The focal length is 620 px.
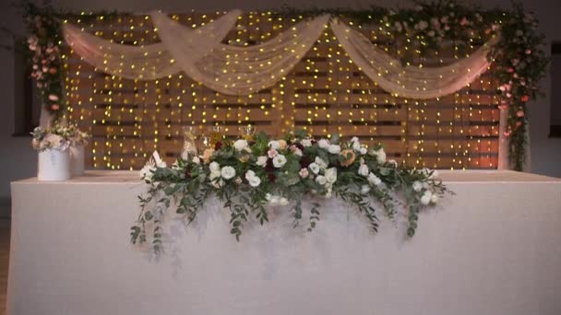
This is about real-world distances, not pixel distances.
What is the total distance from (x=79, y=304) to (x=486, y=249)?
5.70 feet

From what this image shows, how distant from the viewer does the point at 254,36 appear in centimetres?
654

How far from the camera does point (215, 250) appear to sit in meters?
2.57

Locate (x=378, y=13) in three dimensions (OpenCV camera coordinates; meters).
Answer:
(0.97, -1.42, 6.07)

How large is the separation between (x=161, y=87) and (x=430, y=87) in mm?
2818

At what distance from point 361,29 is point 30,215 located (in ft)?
14.9

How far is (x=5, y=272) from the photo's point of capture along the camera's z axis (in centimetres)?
438

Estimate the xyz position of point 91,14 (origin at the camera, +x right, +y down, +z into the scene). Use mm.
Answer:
(-1933, -1470, 6316)

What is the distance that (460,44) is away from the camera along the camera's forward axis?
6.21m

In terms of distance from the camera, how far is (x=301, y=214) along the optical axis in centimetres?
247

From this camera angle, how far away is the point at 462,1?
6.24 m

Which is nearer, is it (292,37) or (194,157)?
(194,157)

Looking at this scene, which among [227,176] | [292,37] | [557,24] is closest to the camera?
[227,176]

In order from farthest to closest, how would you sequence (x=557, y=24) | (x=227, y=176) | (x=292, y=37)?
(x=557, y=24) > (x=292, y=37) > (x=227, y=176)

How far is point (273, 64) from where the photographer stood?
18.8ft

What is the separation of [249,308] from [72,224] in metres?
0.82

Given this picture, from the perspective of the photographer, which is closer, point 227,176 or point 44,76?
point 227,176

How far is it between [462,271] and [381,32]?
13.0ft

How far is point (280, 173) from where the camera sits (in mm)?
2430

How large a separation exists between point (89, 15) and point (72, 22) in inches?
7.5

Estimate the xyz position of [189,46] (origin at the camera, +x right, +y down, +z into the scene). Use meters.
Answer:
(-0.83, -1.01, 5.62)

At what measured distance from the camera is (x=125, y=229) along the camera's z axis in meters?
2.57

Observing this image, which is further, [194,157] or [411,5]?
[411,5]
